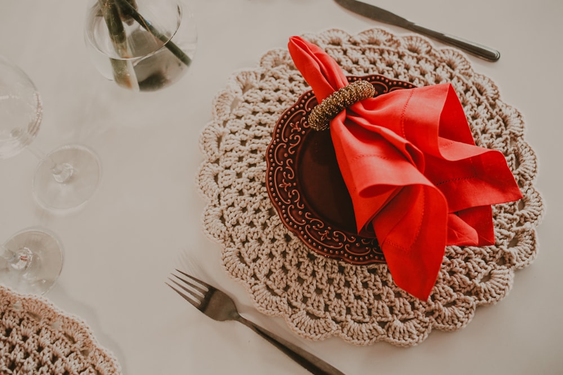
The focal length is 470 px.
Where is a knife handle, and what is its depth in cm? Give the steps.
Location: (459, 43)
Edge pixels: (409, 26), (499, 57)
Size in the image = √((499 - 409)² + (57 - 26)²) = 95 px
Real size ≈ 11.3 cm
Depth = focal length × real size / size in the image = 470 × 11.3 / 95 = 55.9 cm
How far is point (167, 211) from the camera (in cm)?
53.0
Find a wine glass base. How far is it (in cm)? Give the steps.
Location: (63, 184)
Edge pixels: (38, 202), (94, 153)
Size in the image = √((94 - 38)² + (202 - 153)²) = 74 px
Real size ≈ 8.5 cm
Depth = focal length × real size / size in the image = 470 × 8.5 / 74 = 54.0 cm
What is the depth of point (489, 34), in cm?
57.6
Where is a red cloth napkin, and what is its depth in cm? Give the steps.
Location: (412, 169)
Edge pixels: (297, 36), (464, 243)
Size in the image = √((464 - 297)² + (243 - 36)²) = 266 px
Real size ≈ 23.9 cm
Depth = focal length × real size / size in the image = 470 × 23.9 / 266 = 42.2 cm
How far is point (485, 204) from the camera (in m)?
0.43
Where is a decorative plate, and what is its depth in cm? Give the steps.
Location: (317, 182)
Edge pixels: (305, 93), (329, 256)
Size in the image = √((329 - 305)² + (256 - 93)²) = 165 px
Real size ≈ 16.6 cm
Depth = focal length × real size / size in the image = 470 × 16.6 / 165 = 47.3 cm
